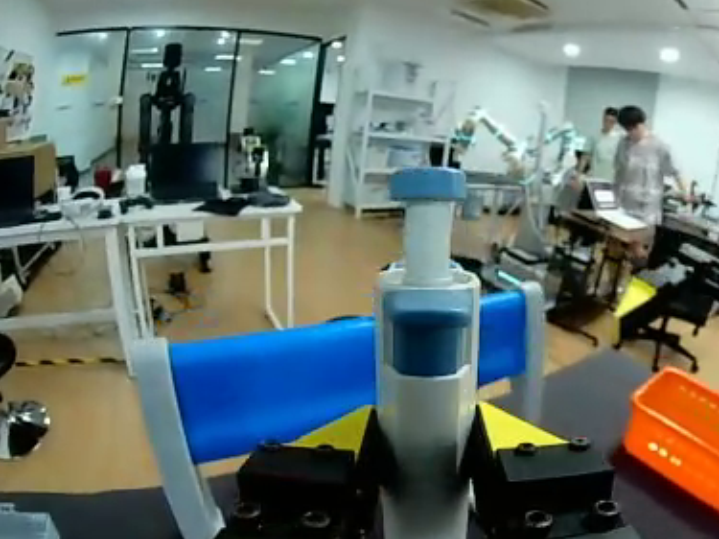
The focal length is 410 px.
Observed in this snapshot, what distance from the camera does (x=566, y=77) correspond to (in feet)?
17.624

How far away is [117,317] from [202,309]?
0.822 meters

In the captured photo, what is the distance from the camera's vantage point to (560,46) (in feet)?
13.928

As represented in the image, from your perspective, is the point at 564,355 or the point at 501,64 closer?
the point at 564,355

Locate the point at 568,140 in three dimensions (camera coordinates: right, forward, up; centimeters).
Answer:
(176.4, 303.0, 110.7)

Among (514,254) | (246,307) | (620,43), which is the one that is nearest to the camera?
(246,307)

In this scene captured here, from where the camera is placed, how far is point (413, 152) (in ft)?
15.692

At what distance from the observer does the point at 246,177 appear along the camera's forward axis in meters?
1.875

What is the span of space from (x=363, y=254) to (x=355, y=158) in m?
1.562

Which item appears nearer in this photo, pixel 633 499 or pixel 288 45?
pixel 633 499

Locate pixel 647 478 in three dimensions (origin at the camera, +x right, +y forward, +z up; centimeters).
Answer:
(37.1, 39.3, -29.1)

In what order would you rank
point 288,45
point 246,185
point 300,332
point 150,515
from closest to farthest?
point 300,332 → point 150,515 → point 246,185 → point 288,45

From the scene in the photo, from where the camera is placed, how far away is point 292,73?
5.366 m

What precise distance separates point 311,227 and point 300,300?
1690 mm

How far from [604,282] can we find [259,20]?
17.591ft

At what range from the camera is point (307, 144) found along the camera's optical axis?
584.5cm

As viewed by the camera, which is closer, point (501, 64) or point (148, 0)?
point (148, 0)

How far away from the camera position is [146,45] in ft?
14.306

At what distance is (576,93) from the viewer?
5.292 m

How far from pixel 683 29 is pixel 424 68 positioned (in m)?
3.082

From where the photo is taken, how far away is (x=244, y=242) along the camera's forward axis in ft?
5.690

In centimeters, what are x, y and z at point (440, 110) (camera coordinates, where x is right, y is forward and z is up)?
(98.6, 483.8, 203.2)

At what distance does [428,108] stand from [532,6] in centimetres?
186.9
